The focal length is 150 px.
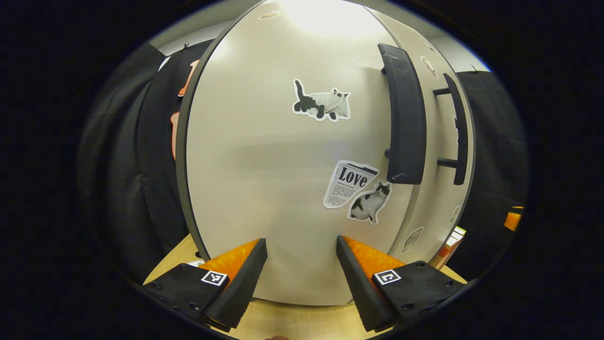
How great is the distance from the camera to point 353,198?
0.466 ft

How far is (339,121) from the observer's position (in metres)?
0.127

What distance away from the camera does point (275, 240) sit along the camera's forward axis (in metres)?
0.154

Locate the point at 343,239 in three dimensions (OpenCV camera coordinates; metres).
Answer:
(0.045, 0.082, 0.144)

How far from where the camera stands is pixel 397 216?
147 millimetres

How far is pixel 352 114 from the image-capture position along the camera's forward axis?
126 millimetres

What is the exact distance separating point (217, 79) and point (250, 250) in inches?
8.10

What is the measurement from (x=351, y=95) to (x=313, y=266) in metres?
0.229

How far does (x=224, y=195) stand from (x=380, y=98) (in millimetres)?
197

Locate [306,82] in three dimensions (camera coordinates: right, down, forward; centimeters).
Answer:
(0.5, -9.7, 12.0)

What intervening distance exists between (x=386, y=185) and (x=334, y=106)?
0.103 metres

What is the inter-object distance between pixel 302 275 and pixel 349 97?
25.5 centimetres

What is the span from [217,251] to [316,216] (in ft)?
0.508

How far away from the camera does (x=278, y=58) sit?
0.115m

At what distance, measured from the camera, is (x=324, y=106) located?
12.5cm

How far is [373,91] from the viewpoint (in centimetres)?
11.9

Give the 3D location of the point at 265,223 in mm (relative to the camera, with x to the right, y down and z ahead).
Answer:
(-38, 62, 149)

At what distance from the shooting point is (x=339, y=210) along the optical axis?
0.476 feet
